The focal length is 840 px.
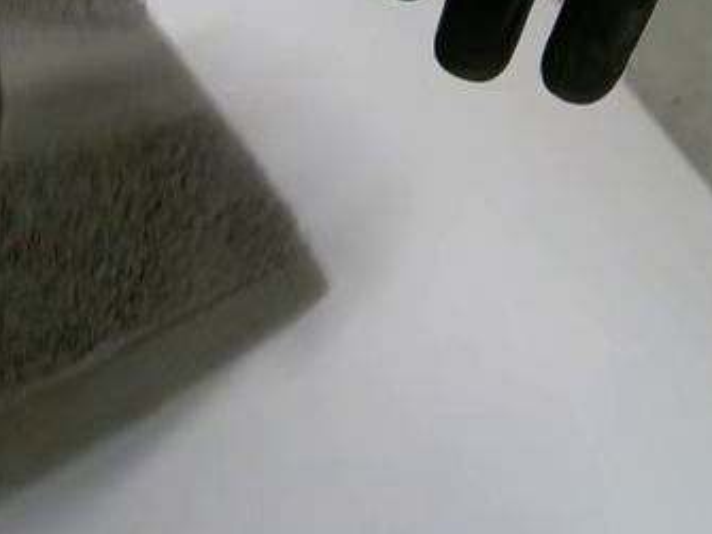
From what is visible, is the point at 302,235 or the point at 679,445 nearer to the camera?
the point at 302,235

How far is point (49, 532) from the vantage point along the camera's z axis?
0.16 metres

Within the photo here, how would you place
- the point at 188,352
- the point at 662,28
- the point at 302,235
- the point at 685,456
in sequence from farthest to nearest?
the point at 662,28 → the point at 685,456 → the point at 302,235 → the point at 188,352

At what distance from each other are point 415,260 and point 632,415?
115mm

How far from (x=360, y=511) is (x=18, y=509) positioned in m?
0.09

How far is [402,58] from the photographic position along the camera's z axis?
36.7 cm

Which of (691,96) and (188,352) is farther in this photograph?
(691,96)

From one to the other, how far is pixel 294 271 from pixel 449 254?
0.267 ft

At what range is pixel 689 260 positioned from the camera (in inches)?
18.68

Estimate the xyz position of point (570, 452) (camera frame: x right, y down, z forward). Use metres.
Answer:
(0.072, 0.062, 0.298)

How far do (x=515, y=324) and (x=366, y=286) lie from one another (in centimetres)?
7.5

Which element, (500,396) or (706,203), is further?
(706,203)

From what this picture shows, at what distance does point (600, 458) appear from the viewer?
30.9 centimetres

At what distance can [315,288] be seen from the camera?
0.25 meters

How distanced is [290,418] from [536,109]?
27.4 centimetres

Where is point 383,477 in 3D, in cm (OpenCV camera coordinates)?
(0.7, 5.5, 23.1)

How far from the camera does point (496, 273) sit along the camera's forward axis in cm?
32.3

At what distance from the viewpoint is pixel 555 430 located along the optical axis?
298mm

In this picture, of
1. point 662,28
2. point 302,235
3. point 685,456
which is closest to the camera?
point 302,235

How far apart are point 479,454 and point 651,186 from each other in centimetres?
28.8

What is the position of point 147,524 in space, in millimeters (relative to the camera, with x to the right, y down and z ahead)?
(-44, 54, 179)

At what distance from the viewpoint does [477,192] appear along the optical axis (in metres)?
0.35

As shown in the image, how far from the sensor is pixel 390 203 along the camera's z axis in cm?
30.0
